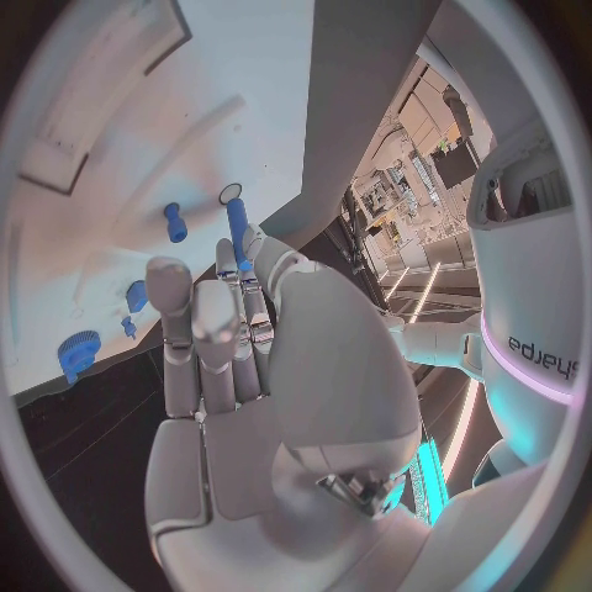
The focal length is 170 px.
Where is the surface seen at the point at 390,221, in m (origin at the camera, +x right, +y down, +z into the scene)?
(1.862, -1.099, 2.652)

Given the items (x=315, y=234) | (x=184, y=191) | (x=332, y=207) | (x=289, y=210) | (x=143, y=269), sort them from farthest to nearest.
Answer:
1. (x=315, y=234)
2. (x=332, y=207)
3. (x=289, y=210)
4. (x=143, y=269)
5. (x=184, y=191)

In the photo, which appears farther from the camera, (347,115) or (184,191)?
(347,115)

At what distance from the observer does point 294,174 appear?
18.3 centimetres

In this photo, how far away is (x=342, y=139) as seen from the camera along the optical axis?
174 millimetres

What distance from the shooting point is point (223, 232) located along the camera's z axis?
18.2 cm

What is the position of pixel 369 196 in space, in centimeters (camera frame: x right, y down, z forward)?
(152.8, -152.3, 278.8)

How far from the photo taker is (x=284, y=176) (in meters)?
0.174

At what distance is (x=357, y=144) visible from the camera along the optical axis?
20.4 cm

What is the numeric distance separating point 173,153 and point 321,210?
14.52 inches

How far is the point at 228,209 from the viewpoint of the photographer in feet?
0.436

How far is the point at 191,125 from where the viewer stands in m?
0.062

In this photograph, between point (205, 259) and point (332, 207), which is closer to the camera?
point (205, 259)

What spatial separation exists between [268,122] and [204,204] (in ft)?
0.242

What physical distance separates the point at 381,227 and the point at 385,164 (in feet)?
2.961

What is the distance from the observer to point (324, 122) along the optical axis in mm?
130

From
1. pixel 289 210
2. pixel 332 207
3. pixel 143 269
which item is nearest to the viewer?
pixel 143 269

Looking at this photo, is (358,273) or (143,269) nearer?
(143,269)

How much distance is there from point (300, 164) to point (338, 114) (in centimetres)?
6.4

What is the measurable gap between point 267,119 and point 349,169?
24.1cm

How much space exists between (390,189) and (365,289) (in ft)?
9.972

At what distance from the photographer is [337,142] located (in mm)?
174

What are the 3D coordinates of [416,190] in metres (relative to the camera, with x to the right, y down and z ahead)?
(2.116, -1.408, 2.106)
